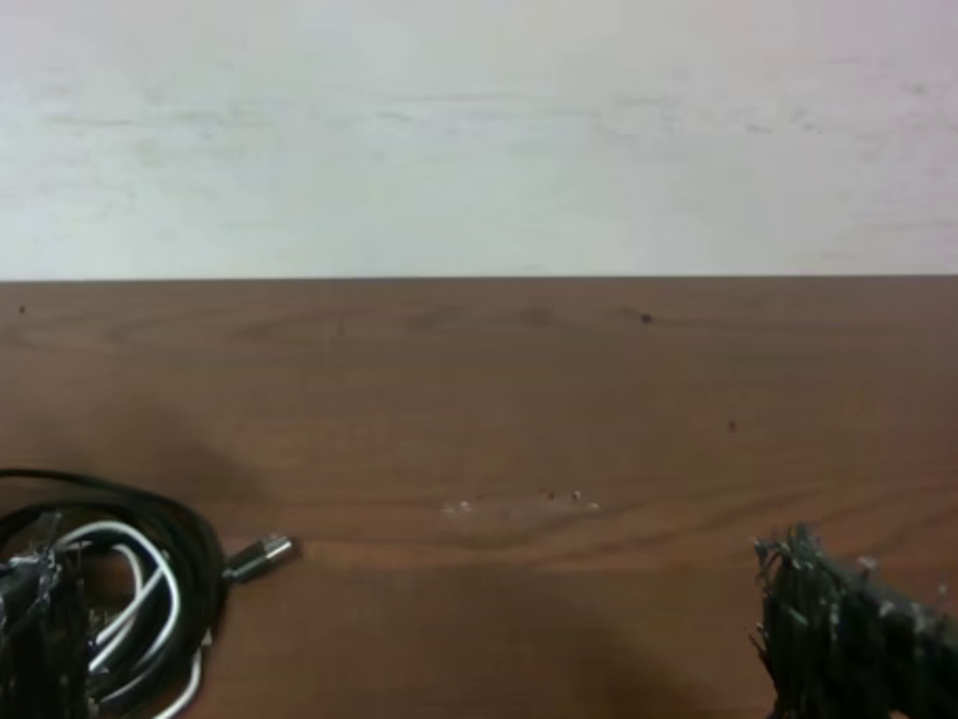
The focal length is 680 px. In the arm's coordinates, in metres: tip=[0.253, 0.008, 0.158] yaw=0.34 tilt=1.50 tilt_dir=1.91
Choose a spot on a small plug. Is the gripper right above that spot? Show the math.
Small plug: pixel (254, 562)
Going straight down, the gripper lands: below the picture
Gap right in the picture ≈ -0.081 m
Gap up in the picture ≈ 0.171 m
Picture right, in the arm's axes = (cos(yaw), sin(yaw)) = (cos(0.34), sin(0.34)) = (0.943, 0.333)
Picture up, in the arm's axes = (-sin(yaw), cos(yaw)) = (-0.333, 0.943)
Move = gap right * picture right + gap up * picture up = -0.081 * (0.943, 0.333) + 0.171 * (-0.333, 0.943) = (-0.133, 0.134) m
Target = tip + move = (0.253, 0.008) + (-0.133, 0.134) = (0.120, 0.142) m
Length of the move = sqrt((-0.133)^2 + 0.134^2) = 0.189 m
Lined up (within 0.02 m)? 0.189 >= 0.02, so no
